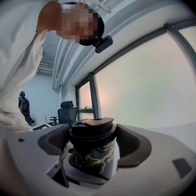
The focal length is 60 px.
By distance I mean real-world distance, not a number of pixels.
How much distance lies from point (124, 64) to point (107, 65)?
14.13 inches

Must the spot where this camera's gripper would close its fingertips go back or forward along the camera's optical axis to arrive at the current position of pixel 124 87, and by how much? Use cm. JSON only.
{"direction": "forward", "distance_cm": 73.2}

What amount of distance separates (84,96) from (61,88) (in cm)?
123.8

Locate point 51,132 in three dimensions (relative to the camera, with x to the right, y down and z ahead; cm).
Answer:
(-6.1, 4.7, 5.6)

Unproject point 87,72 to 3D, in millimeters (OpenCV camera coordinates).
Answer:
(-260, -644, 1387)

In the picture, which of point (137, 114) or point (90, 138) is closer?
point (90, 138)

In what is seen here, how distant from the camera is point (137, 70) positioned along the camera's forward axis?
69.4cm

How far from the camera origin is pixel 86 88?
1539 millimetres

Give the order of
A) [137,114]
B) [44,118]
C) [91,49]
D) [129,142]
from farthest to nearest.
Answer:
[44,118] → [91,49] → [137,114] → [129,142]

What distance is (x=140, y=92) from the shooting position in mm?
667

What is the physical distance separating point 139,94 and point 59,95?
8.913ft

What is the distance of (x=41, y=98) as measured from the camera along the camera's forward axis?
170.2 centimetres

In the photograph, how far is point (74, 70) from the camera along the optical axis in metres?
1.41

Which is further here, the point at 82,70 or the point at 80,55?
the point at 82,70

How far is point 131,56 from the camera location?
0.73 metres

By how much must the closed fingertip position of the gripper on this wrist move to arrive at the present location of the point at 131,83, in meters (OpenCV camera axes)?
(0.493, -0.256, 0.658)

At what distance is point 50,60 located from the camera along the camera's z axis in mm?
1652

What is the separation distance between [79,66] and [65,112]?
1.20 meters

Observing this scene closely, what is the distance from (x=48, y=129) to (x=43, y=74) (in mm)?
3121

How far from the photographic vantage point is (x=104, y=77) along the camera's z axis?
3.732ft

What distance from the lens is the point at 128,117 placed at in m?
0.76

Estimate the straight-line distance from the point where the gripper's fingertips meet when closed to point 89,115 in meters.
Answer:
1.34

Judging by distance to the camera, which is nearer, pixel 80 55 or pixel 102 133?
pixel 102 133

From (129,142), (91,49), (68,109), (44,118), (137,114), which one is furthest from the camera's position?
(44,118)

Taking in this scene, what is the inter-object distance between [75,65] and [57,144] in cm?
160.4

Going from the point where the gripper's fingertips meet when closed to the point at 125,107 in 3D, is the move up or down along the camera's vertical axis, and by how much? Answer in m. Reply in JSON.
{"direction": "down", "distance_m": 0.090}

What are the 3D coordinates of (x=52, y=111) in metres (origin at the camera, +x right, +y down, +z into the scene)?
(-1.849, 0.578, 1.929)
